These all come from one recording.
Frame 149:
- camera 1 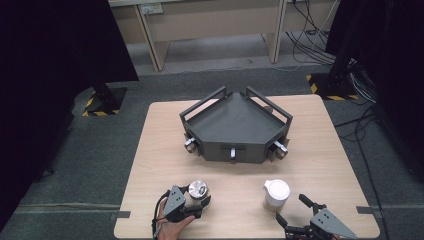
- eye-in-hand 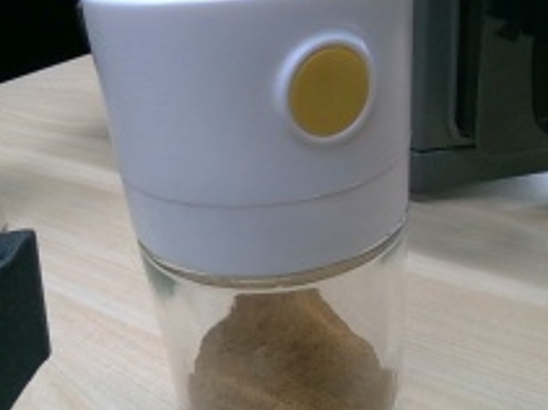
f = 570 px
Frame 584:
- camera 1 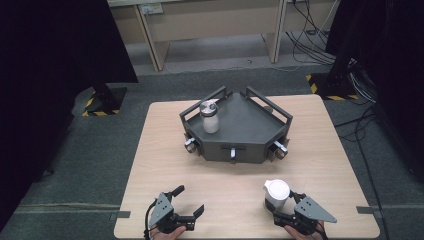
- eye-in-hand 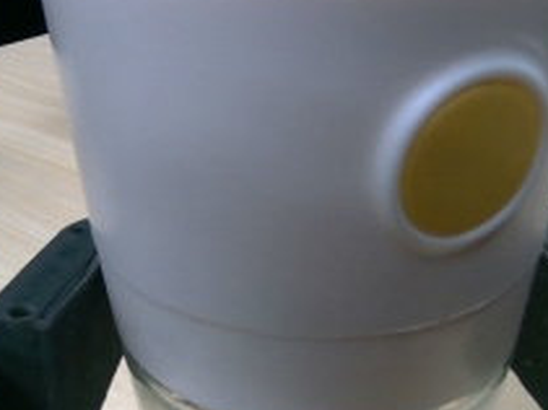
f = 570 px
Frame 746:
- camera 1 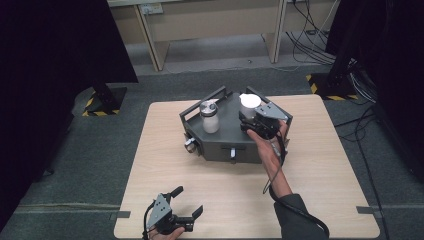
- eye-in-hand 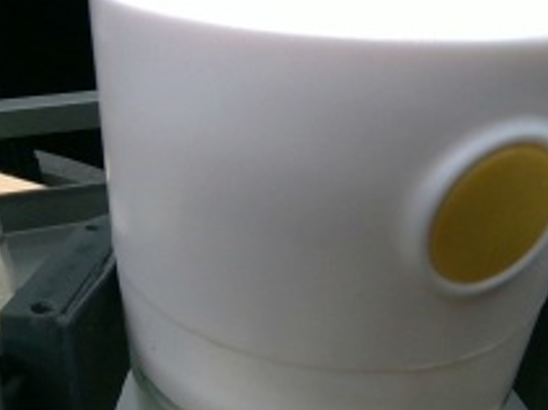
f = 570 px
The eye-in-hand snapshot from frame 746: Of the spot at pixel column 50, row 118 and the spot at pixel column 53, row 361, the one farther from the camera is the spot at pixel column 50, row 118.
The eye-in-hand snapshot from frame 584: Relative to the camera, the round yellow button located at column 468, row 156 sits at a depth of 4.2 cm.
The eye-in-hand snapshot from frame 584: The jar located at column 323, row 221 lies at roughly 4.3 cm from the camera.
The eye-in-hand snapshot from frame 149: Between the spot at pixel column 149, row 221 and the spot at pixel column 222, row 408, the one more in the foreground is the spot at pixel column 149, row 221.
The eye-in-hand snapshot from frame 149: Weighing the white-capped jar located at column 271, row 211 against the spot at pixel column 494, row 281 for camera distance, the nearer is the white-capped jar located at column 271, row 211.
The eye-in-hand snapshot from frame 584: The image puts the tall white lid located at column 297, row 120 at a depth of 3.9 cm.
